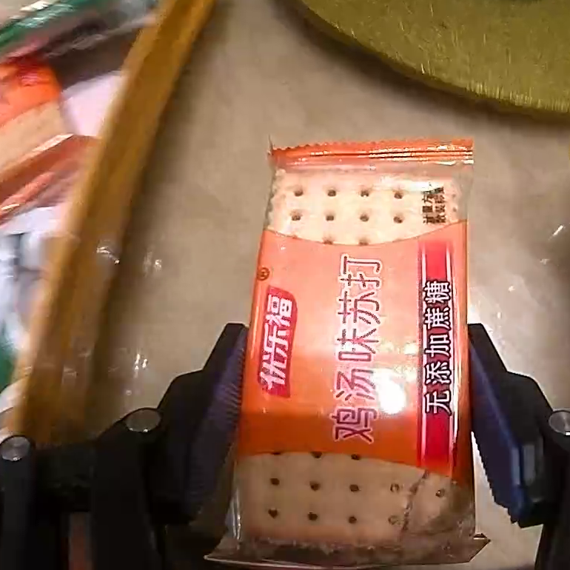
- In this gripper camera view, is the orange soda-cracker pack narrow enough to fit between fingers that open to 2.5 cm? (Y/N)
- N.
- With respect to the round gold turntable, where is the orange soda-cracker pack in depth from the camera: closer or farther?
- Closer.
- quick one: does the orange soda-cracker pack move right or left to get to the round gold turntable?
- Right.
- For the orange soda-cracker pack to reach the round gold turntable, which vertical direction in the image does it need to move?
- Up.
- Imagine someone sliding the orange soda-cracker pack over to the gold-rimmed tray at pixel column 187, row 29. Right or left, in the image?
- Left.
- The gold-rimmed tray at pixel column 187, row 29 is the goal; which way does the orange soda-cracker pack move relative to the camera: farther or closer?
- Farther.
